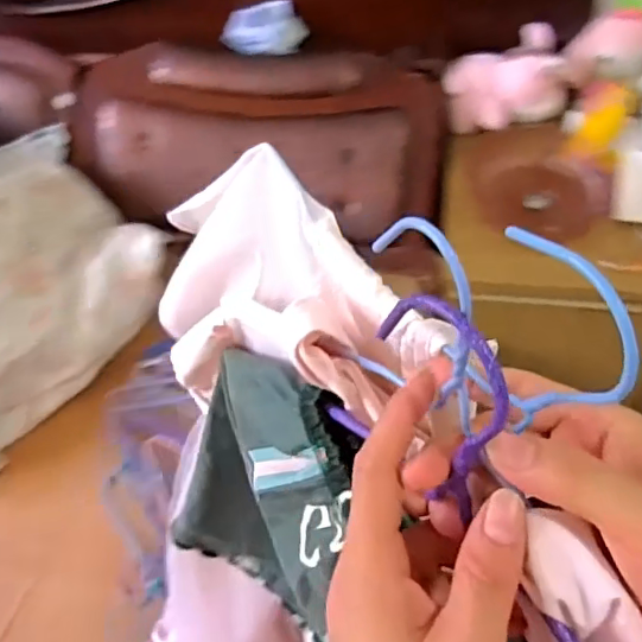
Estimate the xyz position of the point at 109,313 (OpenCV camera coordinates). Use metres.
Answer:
(-0.351, -0.015, 1.127)

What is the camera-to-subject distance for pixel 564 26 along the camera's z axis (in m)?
1.167

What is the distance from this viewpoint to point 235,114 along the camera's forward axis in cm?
127.8

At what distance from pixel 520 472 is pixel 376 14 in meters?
1.119

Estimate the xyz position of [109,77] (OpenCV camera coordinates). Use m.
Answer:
(-0.400, -0.464, 1.248)

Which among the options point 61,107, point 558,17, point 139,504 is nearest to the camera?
point 139,504

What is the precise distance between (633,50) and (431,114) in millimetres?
374

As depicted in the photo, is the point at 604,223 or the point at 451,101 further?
the point at 451,101

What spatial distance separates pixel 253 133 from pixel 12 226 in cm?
46.0

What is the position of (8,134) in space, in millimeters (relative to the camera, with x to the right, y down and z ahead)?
(-609, -367, 1301)

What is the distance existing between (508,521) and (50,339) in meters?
0.990

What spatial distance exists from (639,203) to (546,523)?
3.246 feet

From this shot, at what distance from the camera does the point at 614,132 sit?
1.151m

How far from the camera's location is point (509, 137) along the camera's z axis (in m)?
1.216

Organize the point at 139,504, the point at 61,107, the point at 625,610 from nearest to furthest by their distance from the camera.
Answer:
the point at 625,610, the point at 139,504, the point at 61,107

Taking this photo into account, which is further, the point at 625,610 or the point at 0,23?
the point at 0,23

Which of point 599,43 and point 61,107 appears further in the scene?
point 61,107

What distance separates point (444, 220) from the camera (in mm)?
1147

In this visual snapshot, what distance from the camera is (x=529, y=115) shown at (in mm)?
1221

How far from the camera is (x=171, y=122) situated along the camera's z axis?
50.43 inches

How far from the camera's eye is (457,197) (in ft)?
3.771

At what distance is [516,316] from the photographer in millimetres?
1083

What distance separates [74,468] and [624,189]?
0.998 metres
